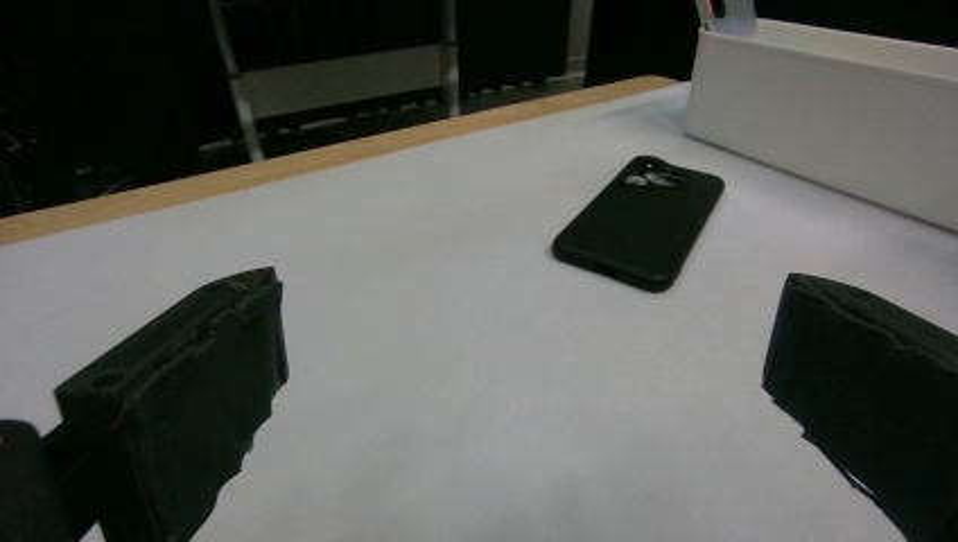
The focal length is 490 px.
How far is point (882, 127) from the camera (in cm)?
34.3
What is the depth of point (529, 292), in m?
0.286
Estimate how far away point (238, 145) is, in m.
1.801
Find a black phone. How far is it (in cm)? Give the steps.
Pixel: (629, 235)
Endpoints: (598, 196), (692, 247)
Apparent size = √((692 − 598)² + (247 − 196)²) = 107 px
Actual size ≈ 7.6 cm
Distance = focal length × actual size ÷ apparent size = 490 × 7.6 ÷ 107 = 34.8 cm
